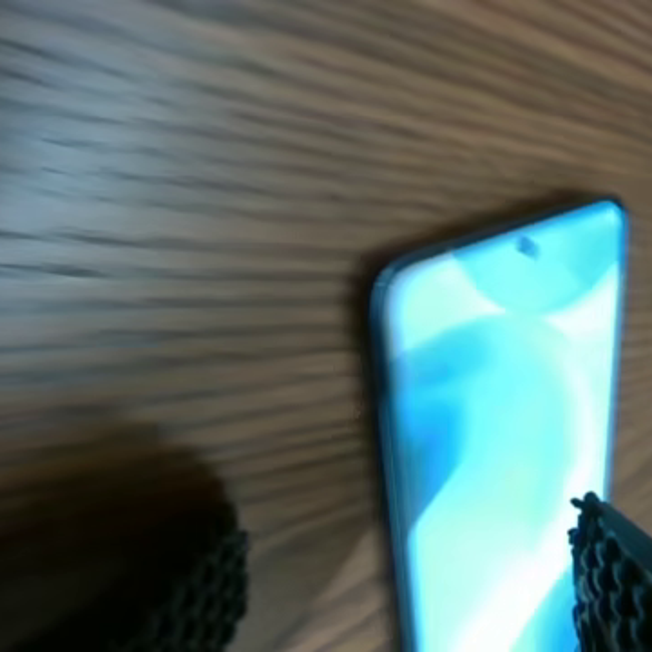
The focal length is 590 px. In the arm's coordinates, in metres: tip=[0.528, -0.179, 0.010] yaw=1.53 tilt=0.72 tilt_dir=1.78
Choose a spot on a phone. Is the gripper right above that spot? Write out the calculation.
Phone: pixel (495, 305)
Where the gripper would land: (322, 488)
Offset right in the picture ≈ 0.035 m
Offset up in the picture ≈ 0.031 m
Picture right, in the arm's axes = (cos(yaw), sin(yaw)) = (cos(1.53), sin(1.53)) = (0.041, 0.999)
Picture up, in the arm's axes = (-sin(yaw), cos(yaw)) = (-0.999, 0.041)
Move = offset right × picture right + offset up × picture up = 0.035 × (0.041, 0.999) + 0.031 × (-0.999, 0.041) = (-0.030, 0.036) m
Target = tip + move = (0.528, -0.179) + (-0.030, 0.036) = (0.498, -0.143) m
Distance to move = √((-0.030)² + 0.036²) = 0.047 m
Lined up (within 0.02 m)? 0.047 ≥ 0.02, so no
